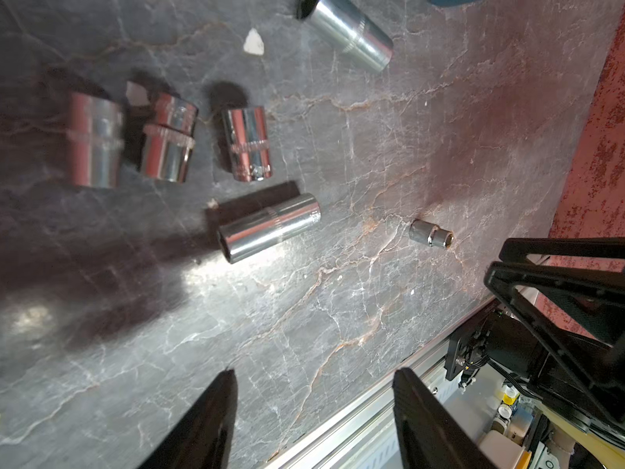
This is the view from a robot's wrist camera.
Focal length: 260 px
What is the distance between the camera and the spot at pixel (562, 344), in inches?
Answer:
5.3
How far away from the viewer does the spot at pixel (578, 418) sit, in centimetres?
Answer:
26.7
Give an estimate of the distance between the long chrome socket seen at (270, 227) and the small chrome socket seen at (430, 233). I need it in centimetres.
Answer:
13.8
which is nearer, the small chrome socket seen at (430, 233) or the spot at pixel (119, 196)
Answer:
spot at pixel (119, 196)
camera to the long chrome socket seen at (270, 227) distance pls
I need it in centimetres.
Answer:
11.6
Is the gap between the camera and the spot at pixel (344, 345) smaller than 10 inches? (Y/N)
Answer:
Y
